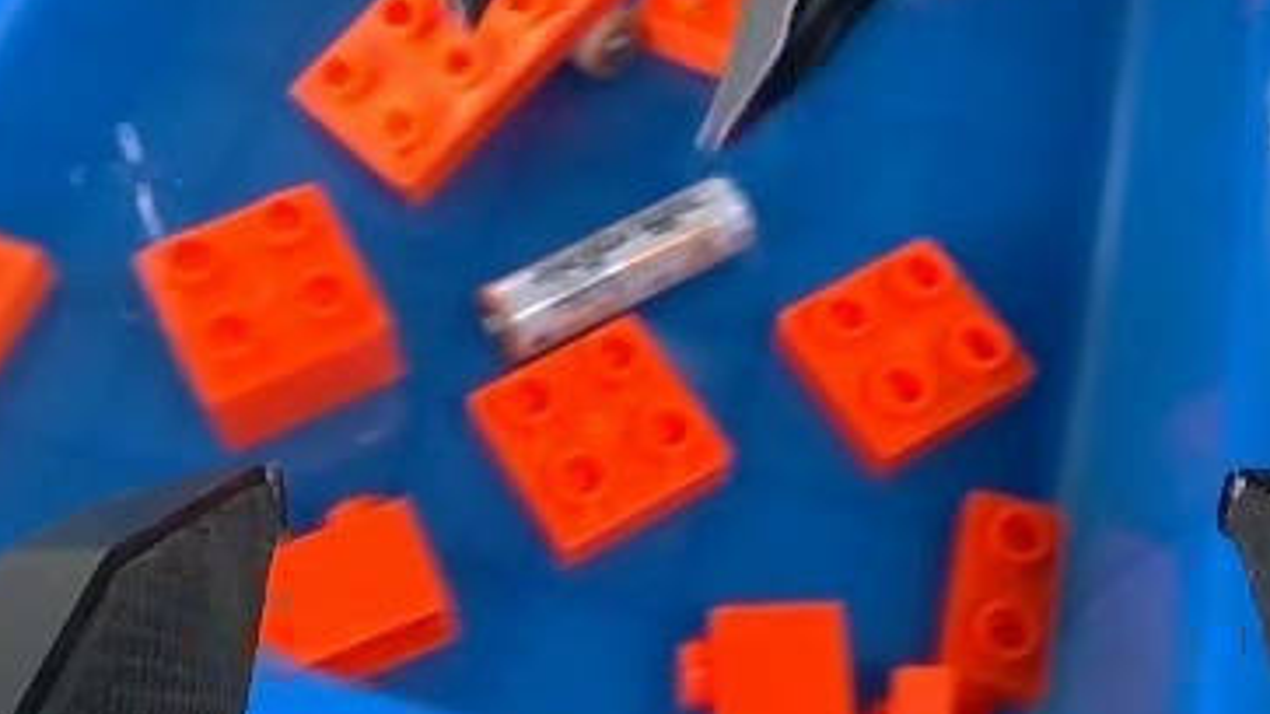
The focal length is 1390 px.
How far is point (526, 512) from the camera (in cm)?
21.2
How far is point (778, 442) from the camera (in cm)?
21.9
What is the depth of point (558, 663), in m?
0.200
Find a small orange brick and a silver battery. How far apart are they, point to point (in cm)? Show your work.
Small orange brick: pixel (603, 439), depth: about 20.9 cm
Silver battery: pixel (655, 246), depth: about 22.3 cm
Difference in the image plane: about 3.2 cm
Depth difference = 22.3 - 20.9 = 1.4 cm
Total distance = sqrt(difference in the image plane^2 + depth difference^2) = sqrt(3.2^2 + 1.4^2) = 3.5 cm
